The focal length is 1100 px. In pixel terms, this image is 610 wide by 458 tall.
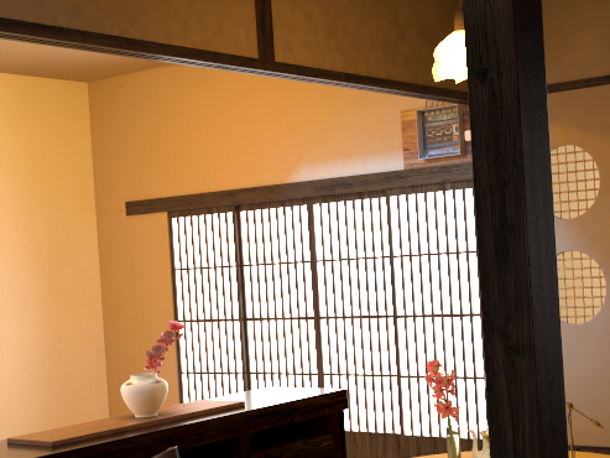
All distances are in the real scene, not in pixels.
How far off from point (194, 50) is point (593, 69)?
2448 mm

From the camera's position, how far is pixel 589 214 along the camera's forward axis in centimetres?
601

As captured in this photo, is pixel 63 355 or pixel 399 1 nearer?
pixel 399 1

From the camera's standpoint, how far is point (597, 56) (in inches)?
235

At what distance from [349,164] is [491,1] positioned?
16.8 ft

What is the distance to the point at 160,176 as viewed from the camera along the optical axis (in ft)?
27.0

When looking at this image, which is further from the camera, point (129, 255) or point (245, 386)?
point (129, 255)

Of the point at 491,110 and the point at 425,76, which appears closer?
the point at 491,110

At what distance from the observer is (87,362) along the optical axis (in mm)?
8546

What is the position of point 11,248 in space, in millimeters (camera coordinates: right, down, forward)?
(-2101, 142, 8106)

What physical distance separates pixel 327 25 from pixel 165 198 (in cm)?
315

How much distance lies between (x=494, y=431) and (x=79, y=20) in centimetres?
278

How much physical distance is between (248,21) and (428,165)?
211 centimetres

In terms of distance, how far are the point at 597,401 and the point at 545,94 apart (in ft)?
14.2

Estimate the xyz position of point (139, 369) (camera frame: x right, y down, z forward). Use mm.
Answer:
(-1251, 1068, 8427)

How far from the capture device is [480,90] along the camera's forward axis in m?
1.98

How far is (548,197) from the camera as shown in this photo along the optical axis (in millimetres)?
1988

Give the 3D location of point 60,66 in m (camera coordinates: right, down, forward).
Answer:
(-1.73, -1.15, 8.00)

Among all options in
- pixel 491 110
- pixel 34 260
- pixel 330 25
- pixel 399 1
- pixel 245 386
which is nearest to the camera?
pixel 491 110

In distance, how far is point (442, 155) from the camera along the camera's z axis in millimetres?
6617

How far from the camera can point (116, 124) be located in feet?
28.0

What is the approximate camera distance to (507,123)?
1.94 metres

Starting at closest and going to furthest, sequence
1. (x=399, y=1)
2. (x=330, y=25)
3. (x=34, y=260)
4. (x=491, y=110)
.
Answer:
(x=491, y=110), (x=330, y=25), (x=399, y=1), (x=34, y=260)
